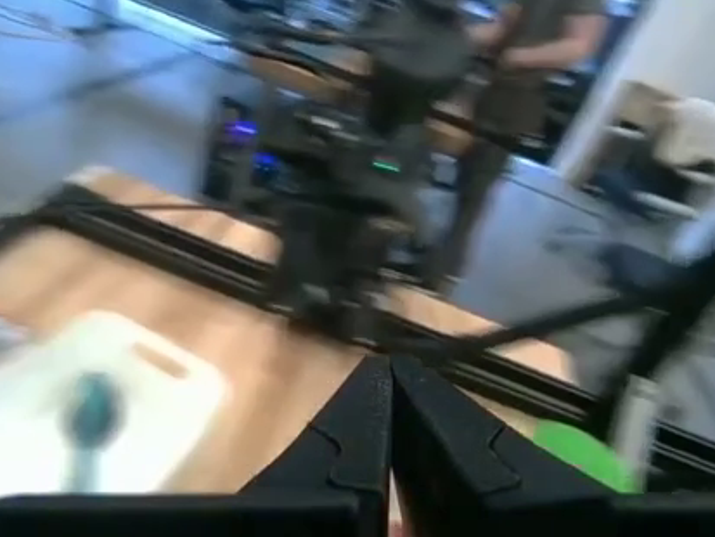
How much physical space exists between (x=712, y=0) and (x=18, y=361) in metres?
4.636

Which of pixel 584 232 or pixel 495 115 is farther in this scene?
pixel 584 232

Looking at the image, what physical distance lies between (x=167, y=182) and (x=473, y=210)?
151.6 cm

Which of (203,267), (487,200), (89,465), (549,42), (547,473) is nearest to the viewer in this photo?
(547,473)

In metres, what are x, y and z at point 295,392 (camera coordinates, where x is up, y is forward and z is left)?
(-0.131, 0.586, 0.066)

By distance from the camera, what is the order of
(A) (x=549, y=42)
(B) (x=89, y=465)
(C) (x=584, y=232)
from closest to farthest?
(B) (x=89, y=465) < (A) (x=549, y=42) < (C) (x=584, y=232)

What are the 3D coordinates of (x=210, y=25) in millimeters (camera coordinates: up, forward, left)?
(1990, 4597, 1207)

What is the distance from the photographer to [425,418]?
77 mm

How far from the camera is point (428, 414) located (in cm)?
7.8

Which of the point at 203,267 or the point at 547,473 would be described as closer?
the point at 547,473

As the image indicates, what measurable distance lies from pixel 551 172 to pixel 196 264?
14.065 feet

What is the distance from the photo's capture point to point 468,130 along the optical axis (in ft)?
6.470

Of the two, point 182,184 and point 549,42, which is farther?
point 182,184

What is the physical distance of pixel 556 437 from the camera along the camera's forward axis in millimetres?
604

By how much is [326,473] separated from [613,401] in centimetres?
68.9

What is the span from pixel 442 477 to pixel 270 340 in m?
0.588

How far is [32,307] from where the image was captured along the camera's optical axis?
0.554m

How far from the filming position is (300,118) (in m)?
0.398

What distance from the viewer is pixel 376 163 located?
42.7cm

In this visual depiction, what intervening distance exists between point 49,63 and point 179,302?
363.4 cm

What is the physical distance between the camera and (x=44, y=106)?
3.017m

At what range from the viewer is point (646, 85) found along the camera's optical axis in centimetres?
406.2

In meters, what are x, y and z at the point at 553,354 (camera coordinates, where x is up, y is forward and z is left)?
(-0.126, 0.824, -0.286)
